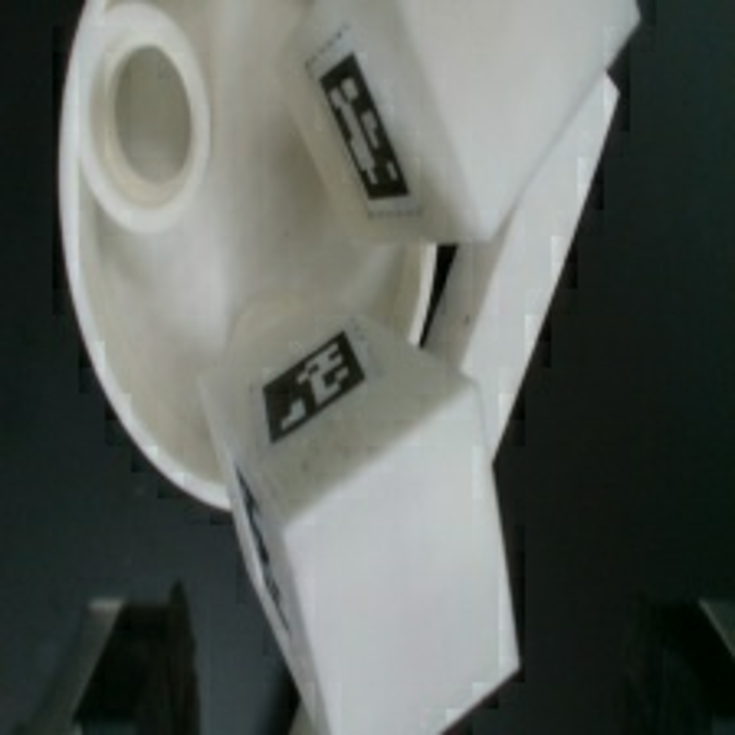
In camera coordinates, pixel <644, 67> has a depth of 194 mm.
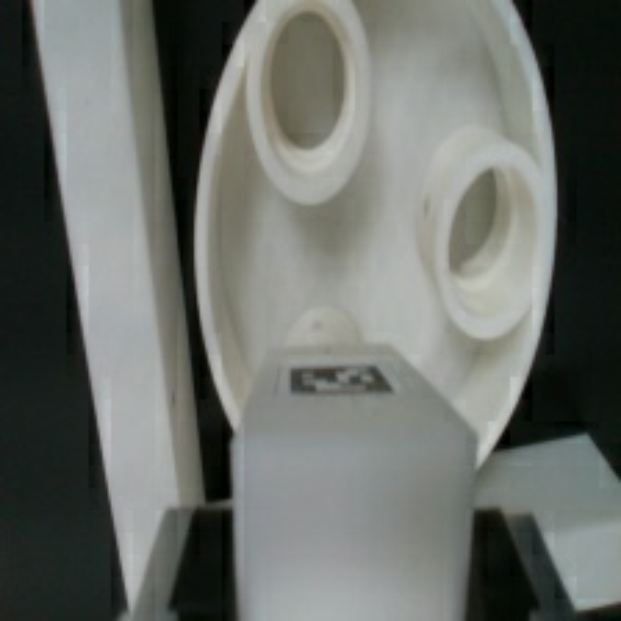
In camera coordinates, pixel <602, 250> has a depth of 158 mm.
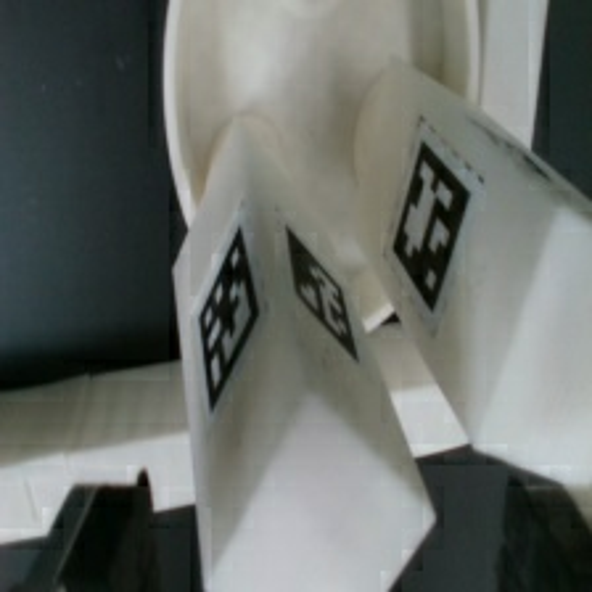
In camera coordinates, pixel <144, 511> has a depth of 78 mm.
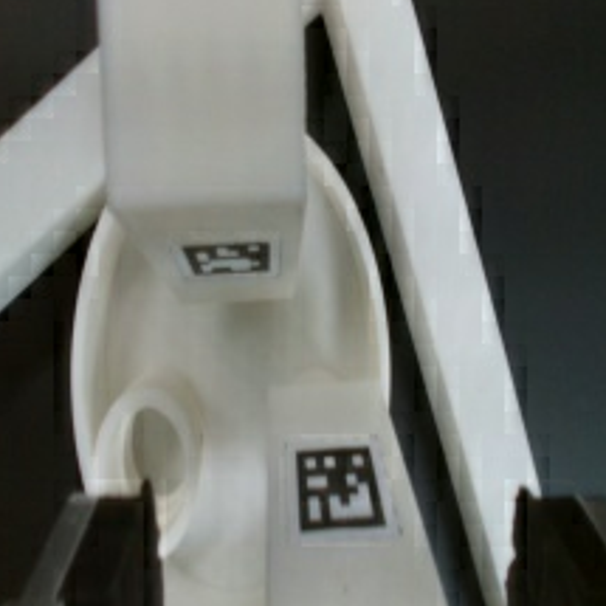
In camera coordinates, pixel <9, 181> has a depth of 136 mm.
